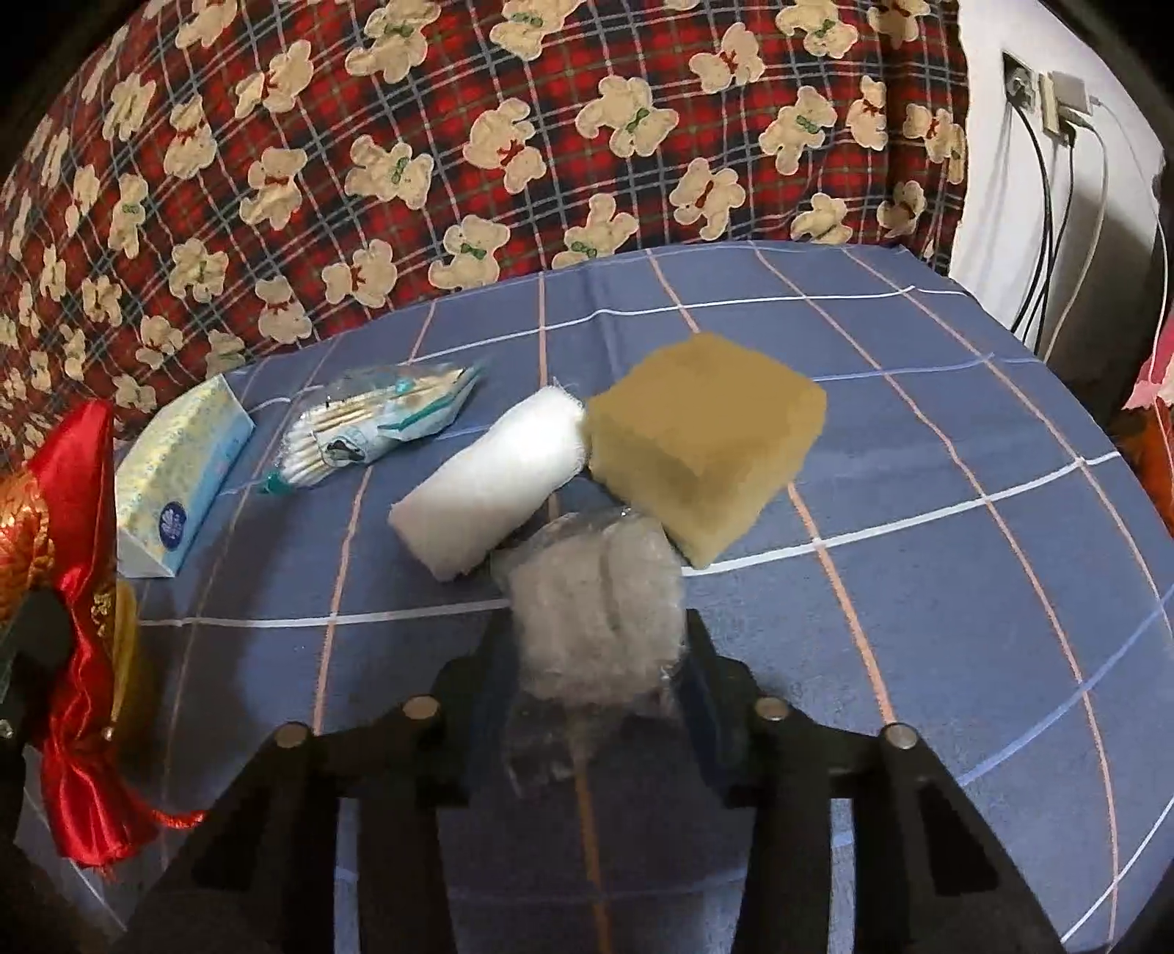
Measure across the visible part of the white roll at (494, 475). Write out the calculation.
True size ≈ 3.3 cm
Edge pixels: (469, 445), (530, 518)
Apparent size = √((530 − 469)² + (518 − 445)²) = 95 px
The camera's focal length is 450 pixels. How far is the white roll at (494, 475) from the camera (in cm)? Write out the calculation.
Distance = focal length × true size ÷ apparent size = 450 × 3.3 ÷ 95 = 15.6 cm
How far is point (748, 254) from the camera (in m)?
0.311
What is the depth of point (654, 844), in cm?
9.1
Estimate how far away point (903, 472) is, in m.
0.153
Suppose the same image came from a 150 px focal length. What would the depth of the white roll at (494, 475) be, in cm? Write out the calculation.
Distance = focal length × true size ÷ apparent size = 150 × 3.3 ÷ 95 = 5.2 cm
